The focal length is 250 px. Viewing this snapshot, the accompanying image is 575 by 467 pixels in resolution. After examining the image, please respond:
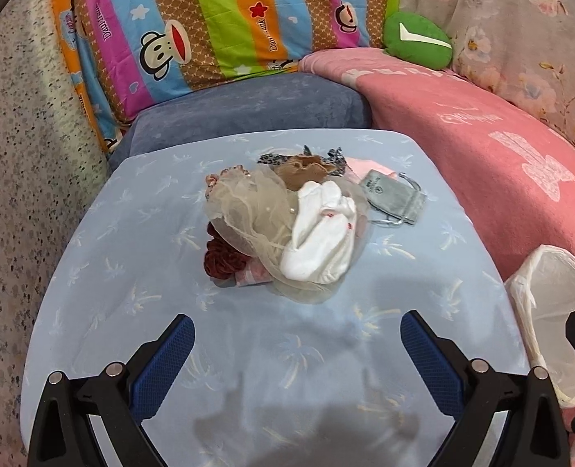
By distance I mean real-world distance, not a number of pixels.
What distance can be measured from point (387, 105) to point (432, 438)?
70.2cm

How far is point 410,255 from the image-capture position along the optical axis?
10.36 inches

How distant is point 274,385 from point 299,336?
0.168 feet

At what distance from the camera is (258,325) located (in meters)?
0.226

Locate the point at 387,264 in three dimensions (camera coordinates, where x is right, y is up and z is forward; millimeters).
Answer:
(109, -33, 259)

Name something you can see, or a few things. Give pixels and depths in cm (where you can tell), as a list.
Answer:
- beige tulle scrunchie (247, 211): 23.3 cm
- pink cloth (368, 166): 37.2 cm
- pale blue palm-printed desk (128, 261): 29.1 cm
- brown scrunchie (302, 171): 26.9 cm
- leopard-print fabric band (335, 156)
- grey drawstring pouch (395, 197): 31.9 cm

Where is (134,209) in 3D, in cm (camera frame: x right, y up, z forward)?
(-25.7, 4.3, 36.6)

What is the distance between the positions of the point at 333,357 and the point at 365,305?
0.061 m

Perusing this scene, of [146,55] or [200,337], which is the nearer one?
[200,337]

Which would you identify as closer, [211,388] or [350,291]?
[211,388]

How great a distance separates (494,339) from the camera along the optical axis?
0.179 metres

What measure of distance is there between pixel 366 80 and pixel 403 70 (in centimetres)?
23.7

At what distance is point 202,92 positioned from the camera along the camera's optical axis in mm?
781

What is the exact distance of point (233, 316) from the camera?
23.4cm

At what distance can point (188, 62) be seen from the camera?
69.0 cm

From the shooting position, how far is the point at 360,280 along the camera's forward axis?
24.8 centimetres

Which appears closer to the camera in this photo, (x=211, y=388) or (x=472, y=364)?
(x=472, y=364)

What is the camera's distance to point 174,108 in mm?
687
